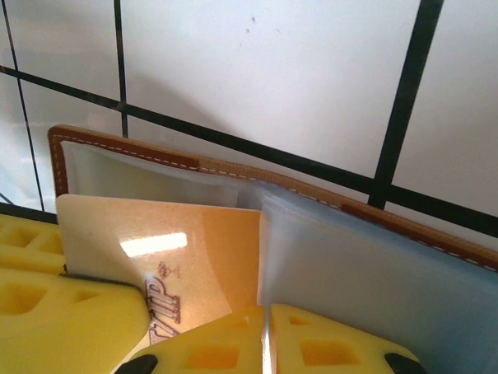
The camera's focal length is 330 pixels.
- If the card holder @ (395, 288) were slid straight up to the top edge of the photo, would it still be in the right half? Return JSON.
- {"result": "yes"}
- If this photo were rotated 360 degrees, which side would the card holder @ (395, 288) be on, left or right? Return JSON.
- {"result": "right"}
